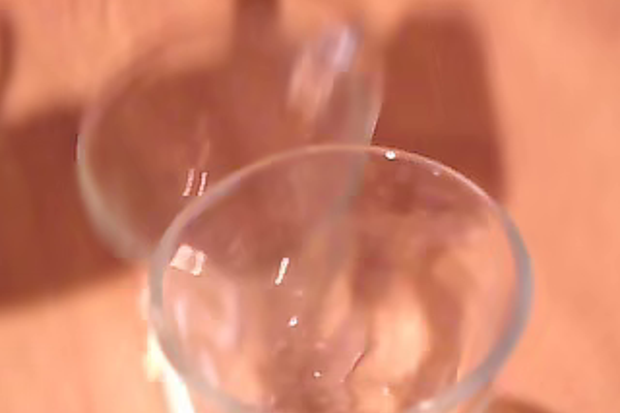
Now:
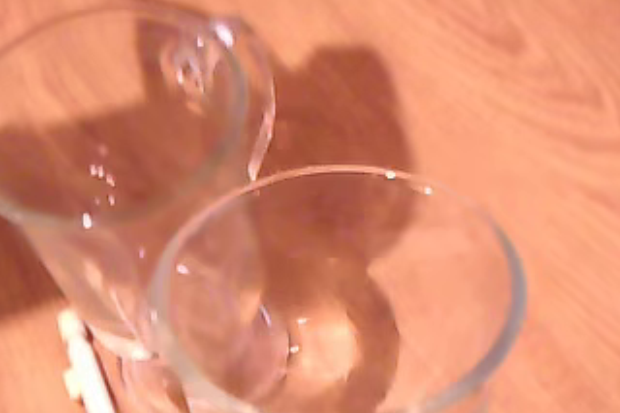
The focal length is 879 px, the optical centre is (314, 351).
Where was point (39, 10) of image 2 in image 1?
out of view
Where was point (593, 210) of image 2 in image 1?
out of view
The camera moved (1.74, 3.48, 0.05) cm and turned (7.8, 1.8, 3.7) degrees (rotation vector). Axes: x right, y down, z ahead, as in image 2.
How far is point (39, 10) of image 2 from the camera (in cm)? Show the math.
Match in image 1: out of view, so can't triangulate
Estimated depth ≈ 37.3 cm
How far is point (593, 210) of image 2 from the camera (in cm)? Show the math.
Match in image 1: out of view, so can't triangulate
Estimated depth ≈ 30.3 cm
